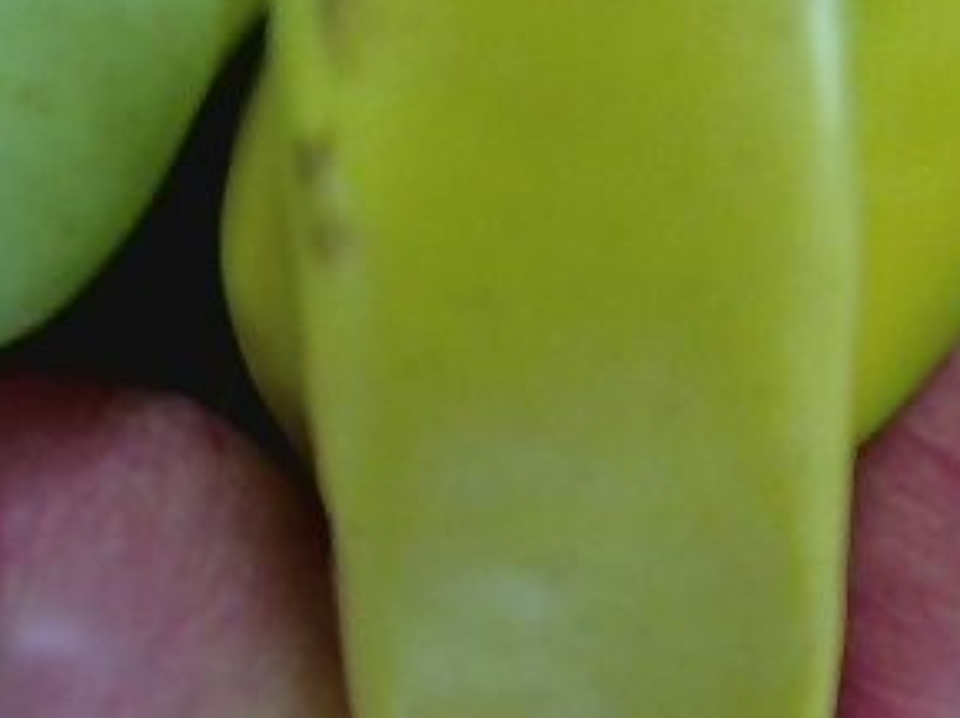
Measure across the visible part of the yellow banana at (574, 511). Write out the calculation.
Real size ≈ 3.3 cm
Opposite edges: (330, 511), (842, 511)
Size in pixels = 842 - 330 = 512 px
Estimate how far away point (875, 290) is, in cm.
12.4
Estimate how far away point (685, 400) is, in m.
0.09
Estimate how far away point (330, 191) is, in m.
0.08
